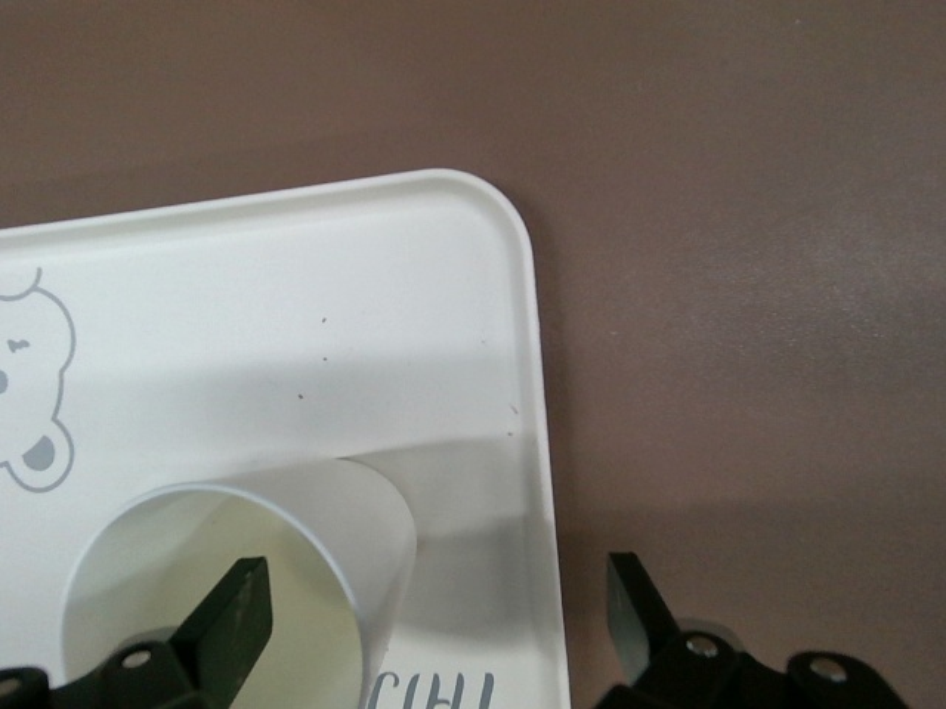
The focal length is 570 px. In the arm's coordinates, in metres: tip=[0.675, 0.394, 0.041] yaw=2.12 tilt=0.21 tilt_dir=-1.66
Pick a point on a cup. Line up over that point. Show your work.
Cup: at (371, 533)
Spot straight below the gripper: (464, 525)
Gap right in the image ≈ -0.015 m
Gap up in the image ≈ 0.012 m
Image right, in the arm's axes = (cos(yaw), sin(yaw)) = (cos(2.12), sin(2.12)) = (-0.522, 0.853)
Image up, in the arm's axes = (-sin(yaw), cos(yaw)) = (-0.853, -0.522)
Move = gap right · image right + gap up · image up = -0.015 · (-0.522, 0.853) + 0.012 · (-0.853, -0.522) = (-0.002, -0.019) m
Goal = tip + move = (0.675, 0.394) + (-0.002, -0.019) = (0.673, 0.375) m
Length of the move = √((-0.002)² + (-0.019)²) = 0.019 m
Already lined up (within 0.02 m)? 0.019 < 0.02, so yes
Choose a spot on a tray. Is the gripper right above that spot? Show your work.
Tray: at (296, 296)
Spot straight below the gripper: (464, 525)
Gap right in the image ≈ -0.062 m
Gap up in the image ≈ 0.083 m
Image right, in the arm's axes = (cos(yaw), sin(yaw)) = (cos(2.12), sin(2.12)) = (-0.522, 0.853)
Image up, in the arm's axes = (-sin(yaw), cos(yaw)) = (-0.853, -0.522)
Move = gap right · image right + gap up · image up = -0.062 · (-0.522, 0.853) + 0.083 · (-0.853, -0.522) = (-0.038, -0.096) m
Goal = tip + move = (0.675, 0.394) + (-0.038, -0.096) = (0.637, 0.298) m
Length of the move = √((-0.038)² + (-0.096)²) = 0.103 m
Lined up (within 0.02 m)? 0.103 ≥ 0.02, so no
